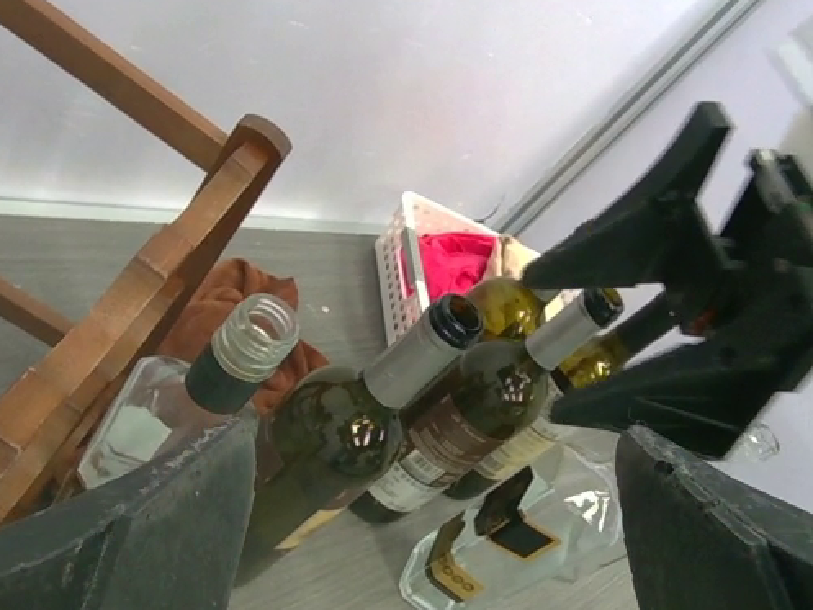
Say the depth of the dark bottle at (x=628, y=337). Answer in centimeters. Just the number.
Answer: 56.6
Is the wine bottle at (x=329, y=439) beyond where the jaws end up after a 6 cm advance along their pointing direction?
Answer: yes
How far to the left or right of where the gripper is pointing is the wine bottle at (x=329, y=439)? Answer in centimeters. Just the number. Count left as positive.
Answer: 5.9
Should the end effector go left or right so it's aligned with the dark bottle at (x=628, y=337)?
Answer: right
